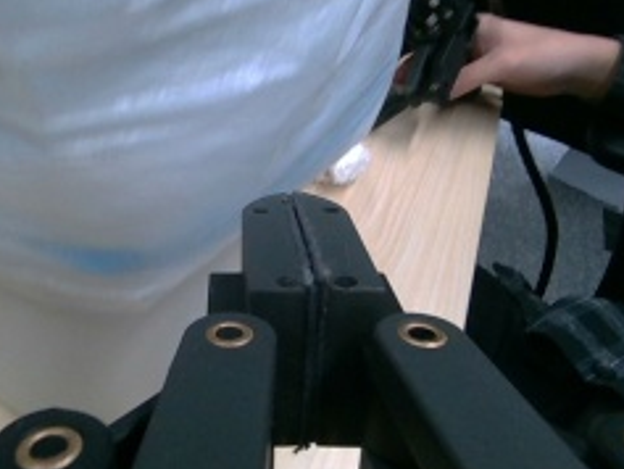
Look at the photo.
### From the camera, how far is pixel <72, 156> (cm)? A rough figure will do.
~11 centimetres

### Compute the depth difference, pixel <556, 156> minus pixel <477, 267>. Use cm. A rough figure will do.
~126 centimetres

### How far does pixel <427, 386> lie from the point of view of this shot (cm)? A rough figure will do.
~6 centimetres

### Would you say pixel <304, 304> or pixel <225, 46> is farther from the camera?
pixel <225, 46>

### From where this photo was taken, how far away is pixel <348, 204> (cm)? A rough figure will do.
~42 centimetres

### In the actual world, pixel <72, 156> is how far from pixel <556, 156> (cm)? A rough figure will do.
~187 centimetres

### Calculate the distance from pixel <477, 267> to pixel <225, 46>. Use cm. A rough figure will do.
~45 centimetres

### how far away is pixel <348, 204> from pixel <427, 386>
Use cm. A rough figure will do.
~36 centimetres

